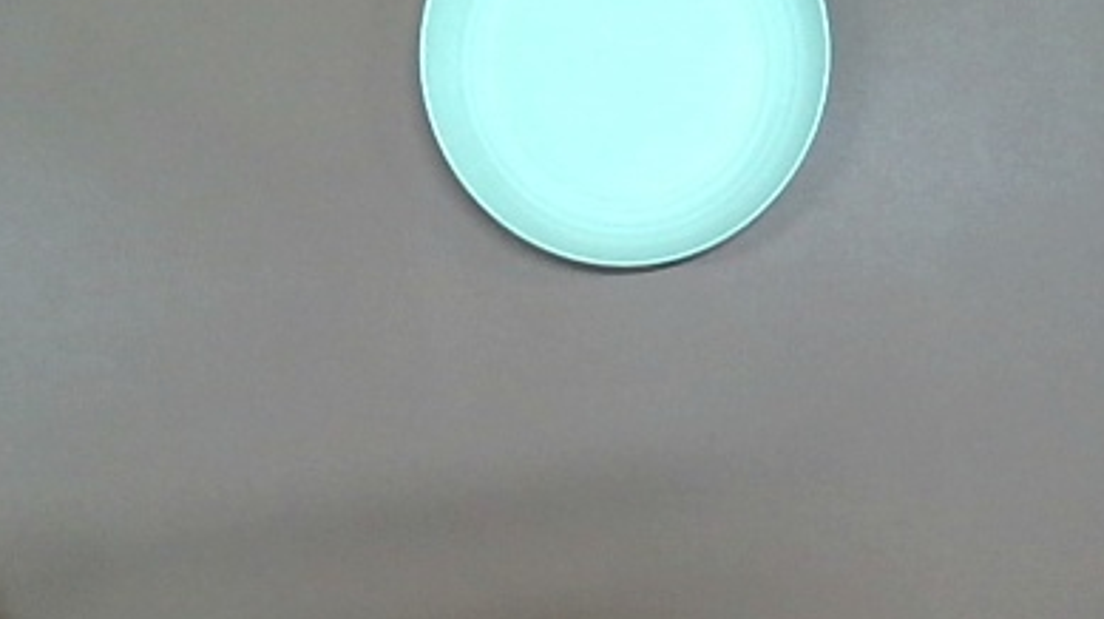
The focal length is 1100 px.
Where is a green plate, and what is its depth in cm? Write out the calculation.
Position in the image: (625, 52)
Endpoints: (418, 53), (830, 53)
Apparent size = 830 - 418 = 412 px
Physical size ≈ 22.6 cm
Distance = focal length · physical size / apparent size = 1100 · 22.6 / 412 = 60.3 cm
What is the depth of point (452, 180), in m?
0.628
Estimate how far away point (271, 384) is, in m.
0.649
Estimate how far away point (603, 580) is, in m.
0.660
